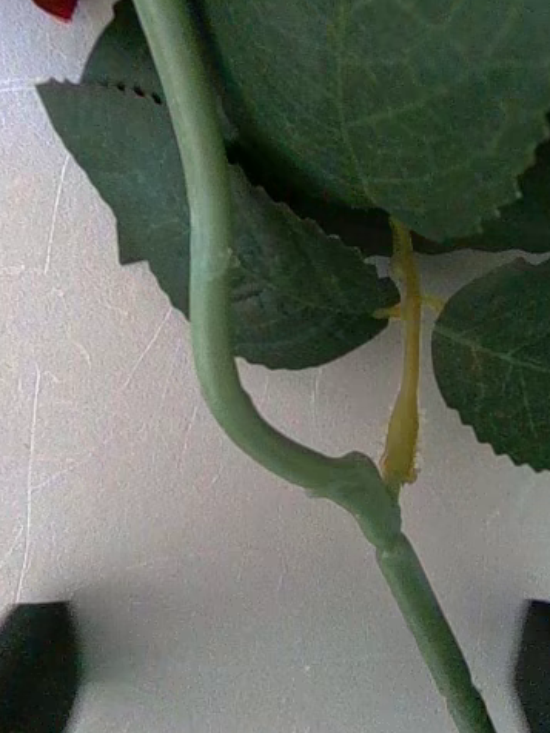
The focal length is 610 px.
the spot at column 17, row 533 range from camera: 10.3 centimetres
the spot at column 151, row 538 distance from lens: 10.5 centimetres
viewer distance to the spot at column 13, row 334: 9.7 centimetres
